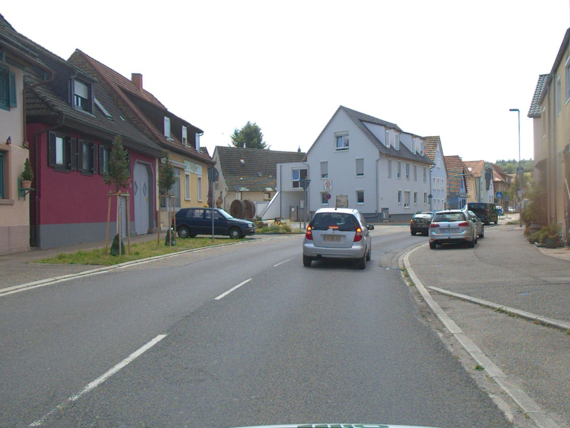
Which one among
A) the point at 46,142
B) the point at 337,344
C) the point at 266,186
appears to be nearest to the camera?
the point at 337,344

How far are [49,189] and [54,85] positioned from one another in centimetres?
469

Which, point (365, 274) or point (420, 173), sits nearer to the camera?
point (365, 274)

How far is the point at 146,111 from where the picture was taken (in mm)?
35094

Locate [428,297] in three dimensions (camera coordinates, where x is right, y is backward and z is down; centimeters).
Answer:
(263, -1043, 145)

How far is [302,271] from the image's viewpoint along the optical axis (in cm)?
1470

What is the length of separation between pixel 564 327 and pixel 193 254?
13.4 meters

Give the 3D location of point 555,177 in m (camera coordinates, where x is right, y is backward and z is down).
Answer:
(10.99, -22.89, -1.42)

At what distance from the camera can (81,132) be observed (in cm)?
2233

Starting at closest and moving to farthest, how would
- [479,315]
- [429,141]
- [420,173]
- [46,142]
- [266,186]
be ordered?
[479,315], [46,142], [420,173], [429,141], [266,186]

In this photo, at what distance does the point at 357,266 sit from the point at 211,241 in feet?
32.2

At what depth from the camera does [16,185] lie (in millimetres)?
18551

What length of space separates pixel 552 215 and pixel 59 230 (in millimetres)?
20878

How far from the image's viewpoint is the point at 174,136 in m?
38.3

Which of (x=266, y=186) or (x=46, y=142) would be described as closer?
(x=46, y=142)

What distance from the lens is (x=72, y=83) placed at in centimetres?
2310

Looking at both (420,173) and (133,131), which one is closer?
(133,131)

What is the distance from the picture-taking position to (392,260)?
1838 cm

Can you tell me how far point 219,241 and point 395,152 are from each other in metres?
38.0

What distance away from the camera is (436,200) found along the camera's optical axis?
72.6 metres

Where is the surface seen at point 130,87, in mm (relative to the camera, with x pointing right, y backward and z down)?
(-10336, -39025, -8074)

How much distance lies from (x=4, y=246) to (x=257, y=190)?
2407 inches

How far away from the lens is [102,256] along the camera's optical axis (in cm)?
1761
